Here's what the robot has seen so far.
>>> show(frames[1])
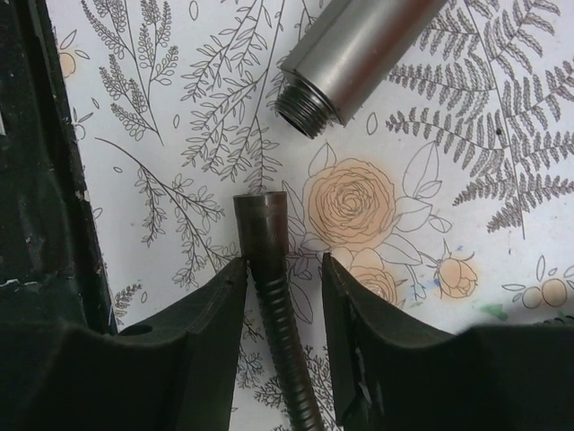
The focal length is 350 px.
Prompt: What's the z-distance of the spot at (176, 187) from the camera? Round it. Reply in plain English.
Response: It's 6 in away.

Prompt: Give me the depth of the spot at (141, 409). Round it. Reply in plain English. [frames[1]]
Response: It's about 2 in away.

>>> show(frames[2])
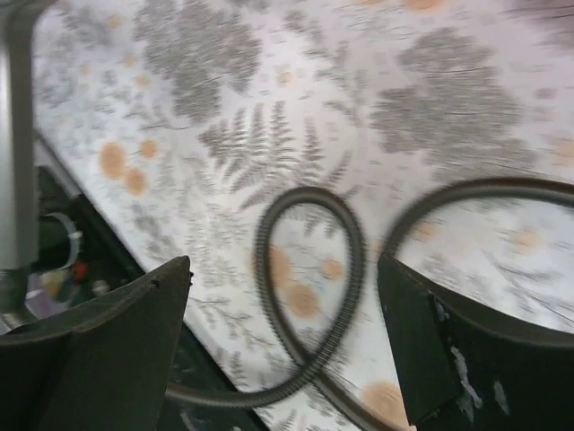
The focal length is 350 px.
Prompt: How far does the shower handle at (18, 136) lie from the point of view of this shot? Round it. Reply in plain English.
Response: 6 in from the camera.

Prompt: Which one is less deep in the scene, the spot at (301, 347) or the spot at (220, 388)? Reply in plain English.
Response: I'd say the spot at (301, 347).

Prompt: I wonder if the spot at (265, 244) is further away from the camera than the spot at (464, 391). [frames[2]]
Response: Yes

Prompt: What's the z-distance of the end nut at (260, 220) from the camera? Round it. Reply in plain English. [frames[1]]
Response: 6 in or so.

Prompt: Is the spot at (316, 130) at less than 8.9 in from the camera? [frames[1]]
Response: Yes

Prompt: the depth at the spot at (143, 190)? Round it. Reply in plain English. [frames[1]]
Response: 6 in.

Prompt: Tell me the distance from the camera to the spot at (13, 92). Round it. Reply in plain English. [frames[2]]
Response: Roughly 6 in.

